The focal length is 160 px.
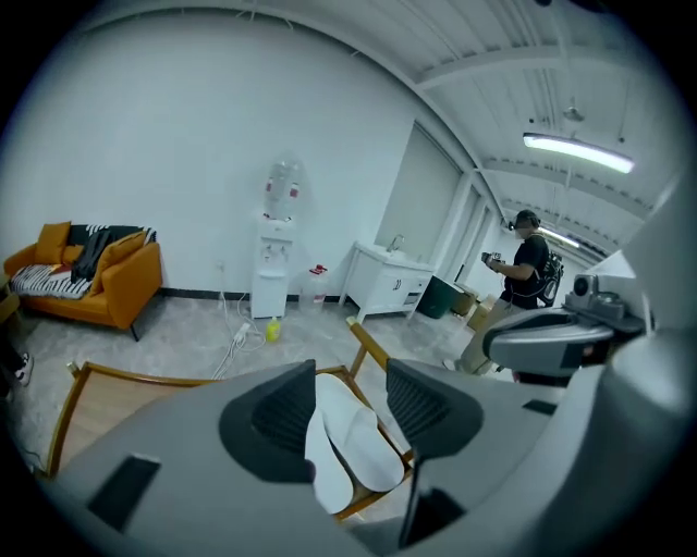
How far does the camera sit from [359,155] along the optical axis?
1.363 meters

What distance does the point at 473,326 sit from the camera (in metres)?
2.458

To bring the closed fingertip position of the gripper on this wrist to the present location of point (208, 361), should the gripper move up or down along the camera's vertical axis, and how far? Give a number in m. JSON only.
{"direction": "down", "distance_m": 0.474}

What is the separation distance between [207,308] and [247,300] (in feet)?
1.280

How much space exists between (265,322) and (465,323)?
10.303 ft

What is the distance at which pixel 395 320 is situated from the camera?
6.713 feet

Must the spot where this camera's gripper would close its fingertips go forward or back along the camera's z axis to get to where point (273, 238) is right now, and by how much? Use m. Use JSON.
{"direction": "forward", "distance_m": 1.010}

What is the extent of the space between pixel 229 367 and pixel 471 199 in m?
4.403

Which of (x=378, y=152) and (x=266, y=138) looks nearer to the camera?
(x=266, y=138)

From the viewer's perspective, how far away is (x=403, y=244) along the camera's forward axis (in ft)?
7.496

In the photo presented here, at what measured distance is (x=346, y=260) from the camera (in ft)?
6.046

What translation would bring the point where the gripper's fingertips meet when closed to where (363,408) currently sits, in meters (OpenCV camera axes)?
(0.017, 0.185, 0.147)

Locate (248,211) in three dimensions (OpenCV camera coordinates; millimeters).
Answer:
(-828, -565, 1172)

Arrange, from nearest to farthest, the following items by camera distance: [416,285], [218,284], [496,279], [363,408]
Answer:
[363,408], [218,284], [416,285], [496,279]

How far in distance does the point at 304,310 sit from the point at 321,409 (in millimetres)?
1417

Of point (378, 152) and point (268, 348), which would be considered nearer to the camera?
point (268, 348)

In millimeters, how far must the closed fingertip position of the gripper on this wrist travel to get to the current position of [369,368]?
1336

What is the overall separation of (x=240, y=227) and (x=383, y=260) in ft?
4.207

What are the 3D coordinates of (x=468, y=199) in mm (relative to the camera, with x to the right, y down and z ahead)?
(2426, -1638, 2710)

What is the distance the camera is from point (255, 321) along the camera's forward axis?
128.1 cm

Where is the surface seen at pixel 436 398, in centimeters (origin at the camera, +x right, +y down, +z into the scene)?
(3.7, 5.1, 5.6)

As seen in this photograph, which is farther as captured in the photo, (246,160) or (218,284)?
(218,284)

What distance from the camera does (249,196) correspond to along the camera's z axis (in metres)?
1.125

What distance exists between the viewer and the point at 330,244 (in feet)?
5.434

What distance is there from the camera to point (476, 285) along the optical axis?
156.00 inches

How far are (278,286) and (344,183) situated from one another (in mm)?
1133

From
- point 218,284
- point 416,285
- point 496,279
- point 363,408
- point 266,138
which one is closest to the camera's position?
point 363,408
